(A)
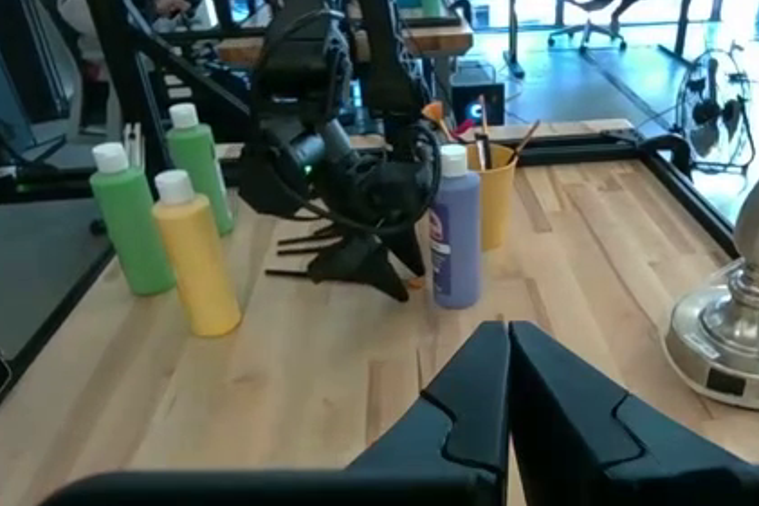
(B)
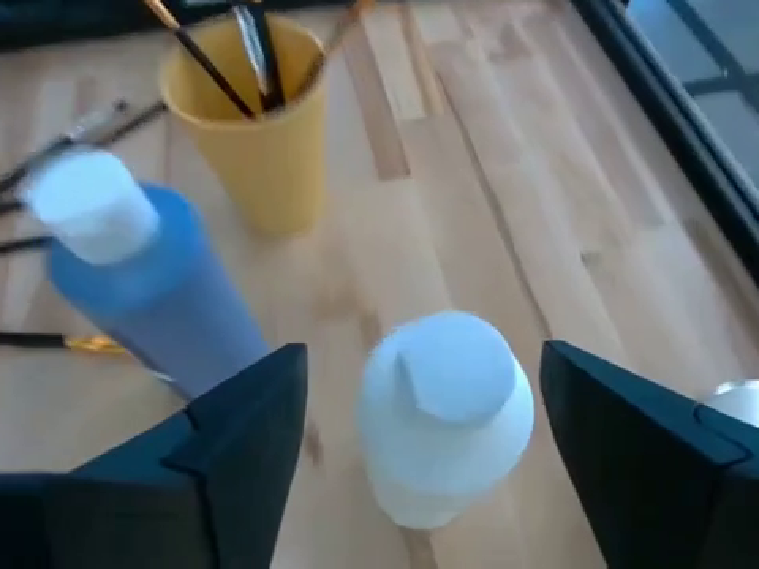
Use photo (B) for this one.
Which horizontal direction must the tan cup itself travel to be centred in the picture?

right

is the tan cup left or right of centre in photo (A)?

right

